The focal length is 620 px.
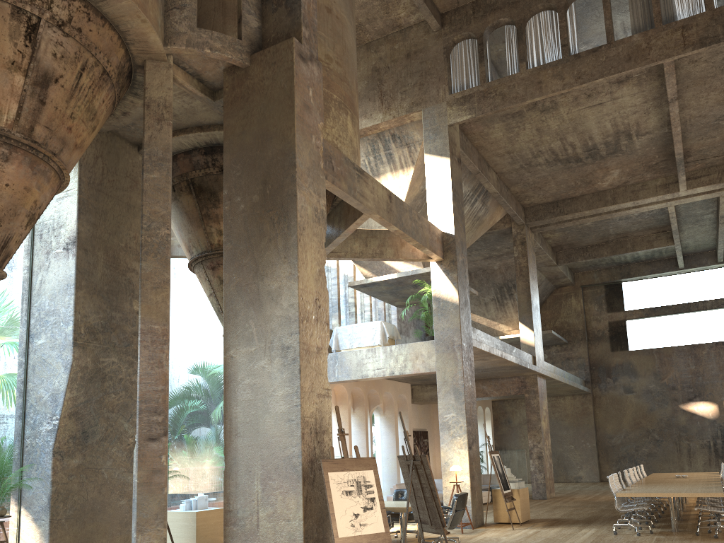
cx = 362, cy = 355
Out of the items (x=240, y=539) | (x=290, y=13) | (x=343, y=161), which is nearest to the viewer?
(x=240, y=539)

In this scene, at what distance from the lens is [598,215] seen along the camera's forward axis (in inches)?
783

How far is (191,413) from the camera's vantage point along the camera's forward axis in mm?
52712

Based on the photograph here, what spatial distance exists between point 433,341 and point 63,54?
9.23 metres

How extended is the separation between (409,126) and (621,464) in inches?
732

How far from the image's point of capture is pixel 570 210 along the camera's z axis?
19651mm

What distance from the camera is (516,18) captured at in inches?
529

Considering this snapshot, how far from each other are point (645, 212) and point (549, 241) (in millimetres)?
3649

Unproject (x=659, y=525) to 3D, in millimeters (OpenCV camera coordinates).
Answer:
(5758, 3296, 12034)

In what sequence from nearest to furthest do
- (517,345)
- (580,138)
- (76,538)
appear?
(76,538) → (580,138) → (517,345)

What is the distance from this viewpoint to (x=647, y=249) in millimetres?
23465

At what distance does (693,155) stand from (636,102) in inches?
157

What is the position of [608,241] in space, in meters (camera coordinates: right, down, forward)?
(9.54, -4.42, 24.05)

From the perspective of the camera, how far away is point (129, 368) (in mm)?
9091

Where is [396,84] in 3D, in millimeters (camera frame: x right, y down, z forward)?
(813, -6426, 14733)

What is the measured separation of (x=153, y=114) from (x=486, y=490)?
14.7 meters

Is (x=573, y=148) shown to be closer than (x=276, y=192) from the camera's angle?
No

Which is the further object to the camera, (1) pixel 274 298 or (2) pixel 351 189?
(2) pixel 351 189

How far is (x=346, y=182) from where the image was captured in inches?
393

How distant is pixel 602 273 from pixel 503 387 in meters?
11.0

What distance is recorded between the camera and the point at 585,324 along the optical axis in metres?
27.9

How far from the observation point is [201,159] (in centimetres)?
966

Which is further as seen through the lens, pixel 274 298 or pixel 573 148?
pixel 573 148
